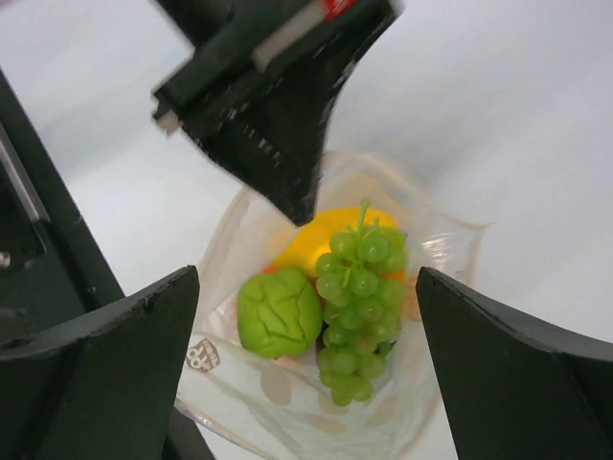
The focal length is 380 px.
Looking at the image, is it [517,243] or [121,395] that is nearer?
[121,395]

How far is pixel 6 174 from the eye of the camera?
44.5 cm

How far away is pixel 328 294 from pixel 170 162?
0.899 ft

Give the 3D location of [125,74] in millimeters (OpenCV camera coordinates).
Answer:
(-238, -203, 476)

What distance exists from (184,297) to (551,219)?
39.7 centimetres

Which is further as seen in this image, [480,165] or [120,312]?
[480,165]

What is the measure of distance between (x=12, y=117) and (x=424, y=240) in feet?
1.739

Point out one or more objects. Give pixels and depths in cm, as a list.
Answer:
- grapes (360, 287): 27.0 cm

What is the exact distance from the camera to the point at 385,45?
465mm

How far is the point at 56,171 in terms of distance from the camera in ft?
1.474

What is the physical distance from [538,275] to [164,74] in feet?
1.613

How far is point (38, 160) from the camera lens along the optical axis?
1.492 feet

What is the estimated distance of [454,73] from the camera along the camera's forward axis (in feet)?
1.471

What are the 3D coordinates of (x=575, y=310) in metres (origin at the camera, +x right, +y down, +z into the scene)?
(0.260, 0.076, 0.365)

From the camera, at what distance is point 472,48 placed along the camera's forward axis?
17.96 inches

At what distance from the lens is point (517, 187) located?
404 mm

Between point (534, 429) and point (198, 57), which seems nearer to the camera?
point (534, 429)

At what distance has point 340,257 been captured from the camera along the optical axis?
287 mm
